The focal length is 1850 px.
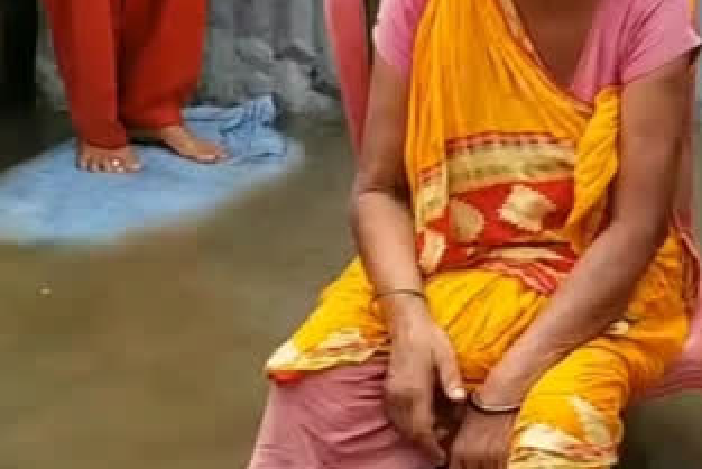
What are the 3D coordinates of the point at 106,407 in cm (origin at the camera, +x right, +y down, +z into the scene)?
(-41, 29, 319)

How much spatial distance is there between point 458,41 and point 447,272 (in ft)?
1.05

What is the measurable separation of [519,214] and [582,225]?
0.10 m

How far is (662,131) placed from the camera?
7.89 ft

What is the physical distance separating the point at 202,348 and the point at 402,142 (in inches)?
40.6

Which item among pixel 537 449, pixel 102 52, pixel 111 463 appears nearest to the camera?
pixel 537 449

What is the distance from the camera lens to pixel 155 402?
3205mm

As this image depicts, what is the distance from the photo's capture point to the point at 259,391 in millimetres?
3250

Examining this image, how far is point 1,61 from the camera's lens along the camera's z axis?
5136mm

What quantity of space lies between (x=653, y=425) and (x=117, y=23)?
2043mm

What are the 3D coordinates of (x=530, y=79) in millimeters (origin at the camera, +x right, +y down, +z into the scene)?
(239, -207, 2458)

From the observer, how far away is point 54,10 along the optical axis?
4.52 m

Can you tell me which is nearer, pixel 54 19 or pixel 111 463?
pixel 111 463

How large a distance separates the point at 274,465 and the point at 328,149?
2339 mm

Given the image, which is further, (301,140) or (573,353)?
(301,140)

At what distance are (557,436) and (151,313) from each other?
1.51 meters

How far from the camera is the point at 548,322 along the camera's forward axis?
238 cm

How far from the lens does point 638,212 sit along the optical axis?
2.40 m

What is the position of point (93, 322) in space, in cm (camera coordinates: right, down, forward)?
(-49, 16, 358)

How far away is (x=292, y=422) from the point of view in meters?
2.43

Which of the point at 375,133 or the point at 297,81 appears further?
the point at 297,81

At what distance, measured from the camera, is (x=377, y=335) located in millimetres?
2460

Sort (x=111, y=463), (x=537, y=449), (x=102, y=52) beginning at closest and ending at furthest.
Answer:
(x=537, y=449)
(x=111, y=463)
(x=102, y=52)
